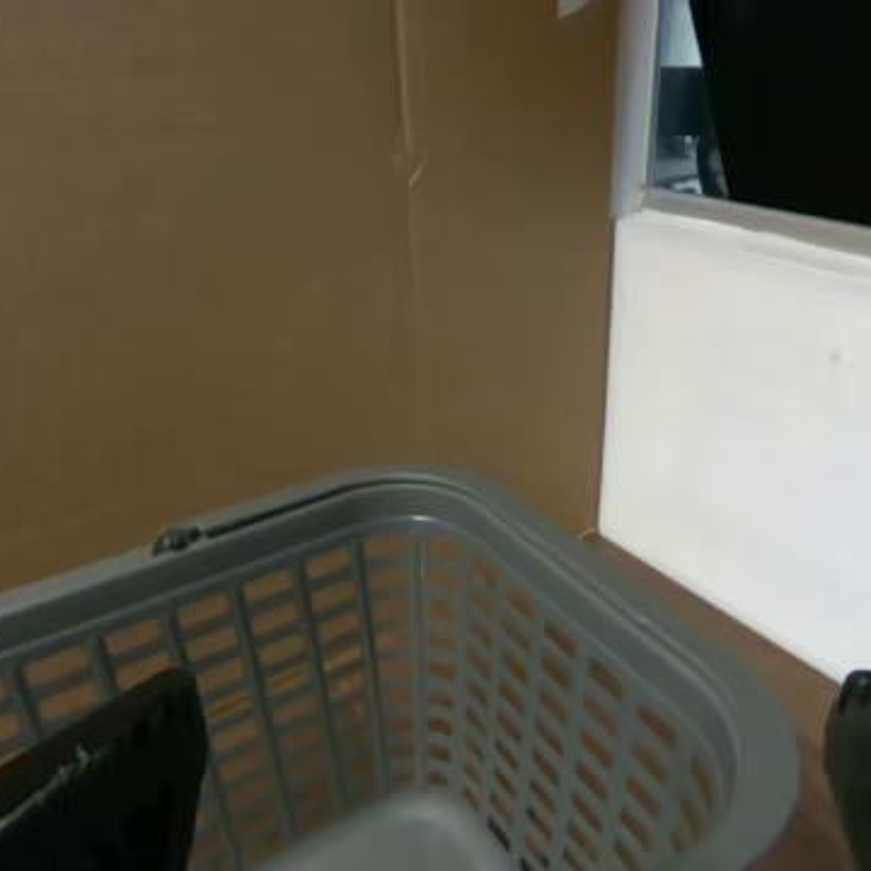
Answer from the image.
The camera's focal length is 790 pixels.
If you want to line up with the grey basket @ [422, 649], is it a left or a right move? left
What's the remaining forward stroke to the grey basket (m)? 0.314m
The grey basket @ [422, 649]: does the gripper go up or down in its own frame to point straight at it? down
